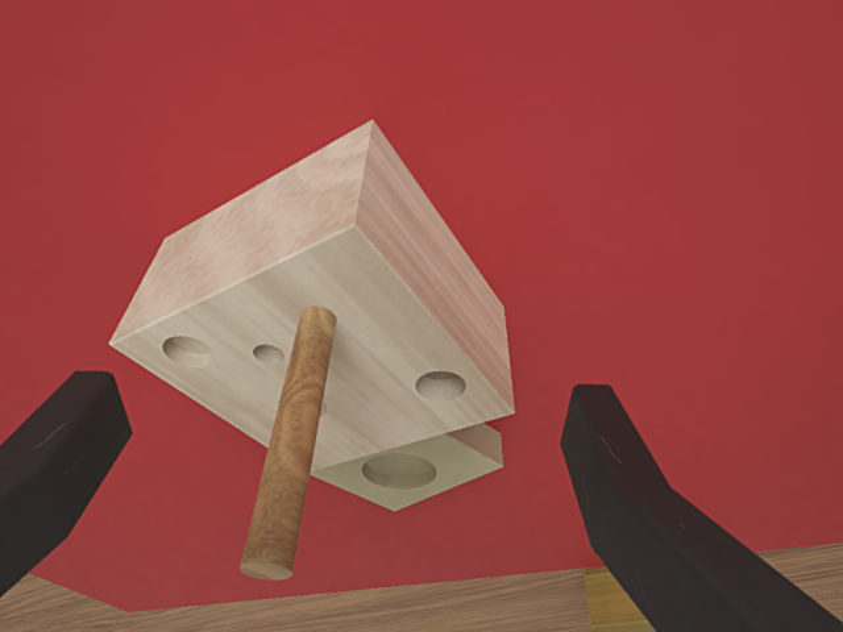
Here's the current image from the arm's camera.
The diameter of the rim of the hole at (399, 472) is 3cm.
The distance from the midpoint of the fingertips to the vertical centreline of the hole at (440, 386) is 5cm.
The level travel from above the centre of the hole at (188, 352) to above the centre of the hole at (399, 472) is 12cm.
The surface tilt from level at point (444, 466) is 1 degree.
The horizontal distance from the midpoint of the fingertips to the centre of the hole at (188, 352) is 6cm.
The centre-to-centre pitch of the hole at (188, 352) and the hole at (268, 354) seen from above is 2cm.
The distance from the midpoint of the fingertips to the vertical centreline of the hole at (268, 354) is 4cm.
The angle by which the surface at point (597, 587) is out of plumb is 0 degrees.
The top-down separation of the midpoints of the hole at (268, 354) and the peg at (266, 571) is 2cm.
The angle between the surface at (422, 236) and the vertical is 0 degrees.
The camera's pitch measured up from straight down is 47 degrees.
